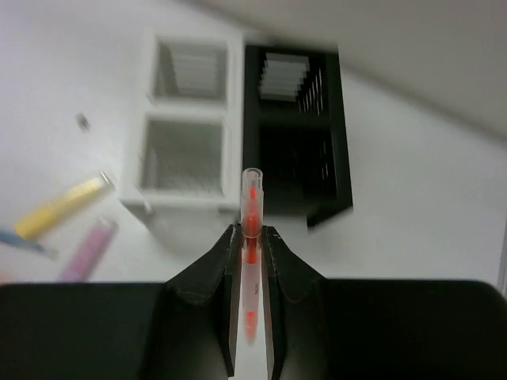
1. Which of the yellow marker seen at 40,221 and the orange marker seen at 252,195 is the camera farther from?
the yellow marker
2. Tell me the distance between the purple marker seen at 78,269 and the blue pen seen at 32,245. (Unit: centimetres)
6.5 cm
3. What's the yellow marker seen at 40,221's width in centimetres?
2.3 cm
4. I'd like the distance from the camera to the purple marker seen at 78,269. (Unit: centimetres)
35.2 cm
